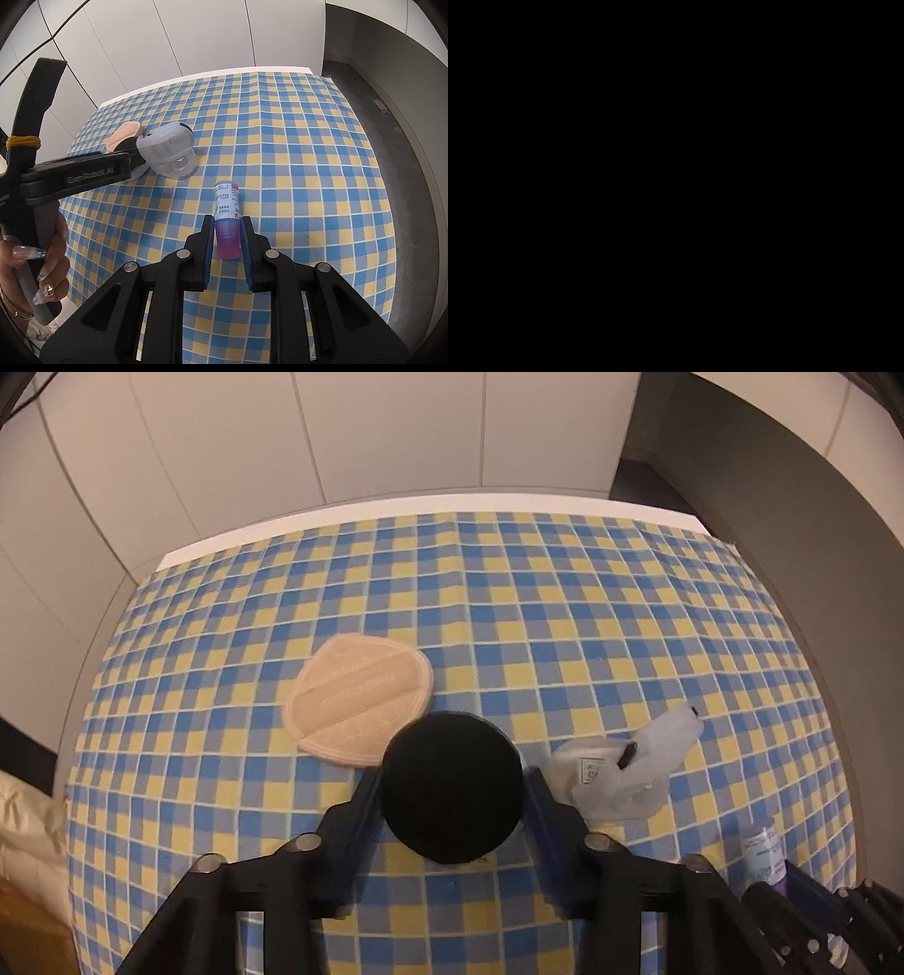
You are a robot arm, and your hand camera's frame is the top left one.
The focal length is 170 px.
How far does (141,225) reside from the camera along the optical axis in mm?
165

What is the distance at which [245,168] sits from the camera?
17.5 cm

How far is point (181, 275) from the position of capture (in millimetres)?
64

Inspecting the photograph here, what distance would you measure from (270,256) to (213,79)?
0.309m

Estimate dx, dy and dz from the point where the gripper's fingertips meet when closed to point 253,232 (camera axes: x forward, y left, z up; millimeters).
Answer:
(-35, -15, 7)

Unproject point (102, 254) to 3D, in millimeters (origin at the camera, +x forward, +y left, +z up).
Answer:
(155, 143, -88)

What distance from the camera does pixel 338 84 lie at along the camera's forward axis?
0.911 m

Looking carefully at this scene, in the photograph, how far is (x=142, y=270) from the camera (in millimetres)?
65

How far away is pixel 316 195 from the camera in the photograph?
0.146m

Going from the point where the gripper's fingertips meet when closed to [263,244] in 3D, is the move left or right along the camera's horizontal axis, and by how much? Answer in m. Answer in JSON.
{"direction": "right", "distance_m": 0.019}

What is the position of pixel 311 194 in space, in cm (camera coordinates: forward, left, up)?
(14.7, -8.1, -1.4)

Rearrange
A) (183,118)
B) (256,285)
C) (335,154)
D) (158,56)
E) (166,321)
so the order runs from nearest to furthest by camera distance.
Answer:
(166,321) → (256,285) → (335,154) → (183,118) → (158,56)

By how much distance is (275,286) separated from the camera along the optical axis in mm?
58

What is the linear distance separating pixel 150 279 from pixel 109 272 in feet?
0.457

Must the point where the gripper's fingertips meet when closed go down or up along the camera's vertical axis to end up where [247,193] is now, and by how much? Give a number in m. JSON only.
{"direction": "up", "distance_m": 0.023}

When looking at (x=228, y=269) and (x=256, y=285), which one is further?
(x=228, y=269)

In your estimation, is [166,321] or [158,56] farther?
[158,56]

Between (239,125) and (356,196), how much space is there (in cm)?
15.8

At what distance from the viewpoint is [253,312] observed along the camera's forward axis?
10.7cm

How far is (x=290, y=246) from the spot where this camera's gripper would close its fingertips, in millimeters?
57

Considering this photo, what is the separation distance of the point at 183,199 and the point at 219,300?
0.102 m

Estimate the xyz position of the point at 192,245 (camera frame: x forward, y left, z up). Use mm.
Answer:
(82, 16, -33)

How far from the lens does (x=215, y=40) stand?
0.745 m

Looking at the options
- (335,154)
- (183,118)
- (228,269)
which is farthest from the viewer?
(183,118)

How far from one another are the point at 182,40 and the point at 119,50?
0.447 metres
